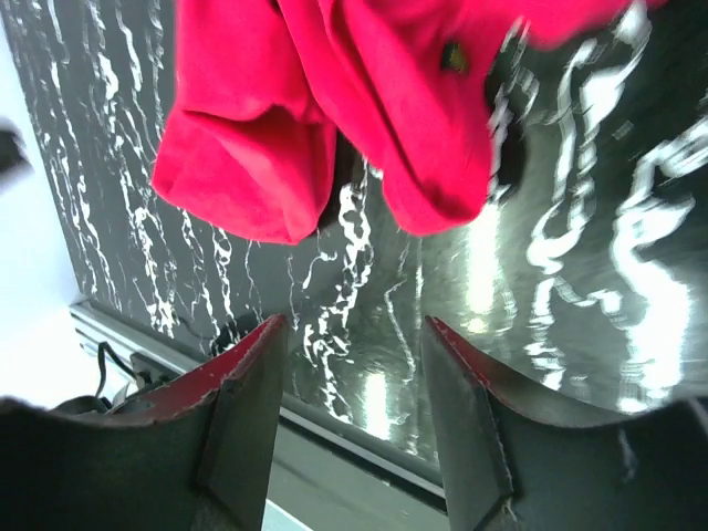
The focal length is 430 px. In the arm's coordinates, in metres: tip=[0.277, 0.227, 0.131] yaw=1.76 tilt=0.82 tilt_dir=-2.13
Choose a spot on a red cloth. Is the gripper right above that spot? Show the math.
Red cloth: pixel (273, 74)
Spot straight below the gripper: (494, 243)
Offset right in the picture ~ -0.092 m
Offset up in the picture ~ 0.088 m
Picture right, in the arm's axes = (cos(yaw), sin(yaw)) = (cos(1.76), sin(1.76)) = (-0.188, 0.982)
Picture up, in the arm's axes = (-sin(yaw), cos(yaw)) = (-0.982, -0.188)
Move = offset right * picture right + offset up * picture up = -0.092 * (-0.188, 0.982) + 0.088 * (-0.982, -0.188) = (-0.069, -0.107) m
Goal = tip + move = (0.277, 0.227) + (-0.069, -0.107) = (0.208, 0.120) m
Distance to move = sqrt((-0.069)**2 + (-0.107)**2) = 0.127 m
Lined up (within 0.02 m)? 0.127 >= 0.02, so no
